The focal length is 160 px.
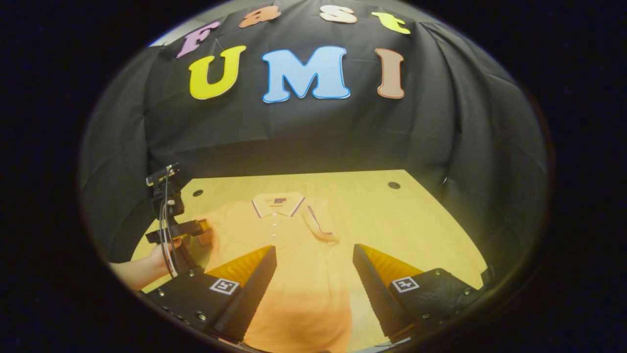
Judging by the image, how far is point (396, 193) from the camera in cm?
51.5

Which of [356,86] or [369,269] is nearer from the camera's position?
[369,269]

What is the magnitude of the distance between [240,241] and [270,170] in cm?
40.7

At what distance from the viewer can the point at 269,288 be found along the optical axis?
0.23 metres

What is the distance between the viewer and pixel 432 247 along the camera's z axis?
285 mm

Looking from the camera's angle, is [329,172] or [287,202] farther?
[329,172]

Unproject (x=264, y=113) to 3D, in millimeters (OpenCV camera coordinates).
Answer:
(-199, -310, 560)

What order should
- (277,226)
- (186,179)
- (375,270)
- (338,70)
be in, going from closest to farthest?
(375,270)
(277,226)
(338,70)
(186,179)

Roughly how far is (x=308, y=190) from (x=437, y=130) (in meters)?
0.71

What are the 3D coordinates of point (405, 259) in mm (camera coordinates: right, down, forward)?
(212, 207, 276)

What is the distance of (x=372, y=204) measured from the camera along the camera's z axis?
47.3 cm

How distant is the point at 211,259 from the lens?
0.27m

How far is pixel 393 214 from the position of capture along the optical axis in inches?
16.71

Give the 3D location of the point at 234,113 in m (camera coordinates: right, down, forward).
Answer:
(-0.338, -0.325, 0.547)

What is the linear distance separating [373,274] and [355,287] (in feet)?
0.73

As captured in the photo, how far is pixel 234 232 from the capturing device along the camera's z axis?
1.218 feet

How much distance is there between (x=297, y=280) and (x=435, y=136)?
0.86 metres

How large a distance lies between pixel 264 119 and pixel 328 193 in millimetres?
418

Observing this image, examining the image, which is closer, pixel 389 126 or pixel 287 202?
pixel 287 202

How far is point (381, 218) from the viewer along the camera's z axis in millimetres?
413

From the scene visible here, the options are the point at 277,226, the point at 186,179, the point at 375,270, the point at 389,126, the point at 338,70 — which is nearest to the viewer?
the point at 375,270

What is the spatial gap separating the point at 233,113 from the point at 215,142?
0.18 meters

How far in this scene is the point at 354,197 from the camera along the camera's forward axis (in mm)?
511
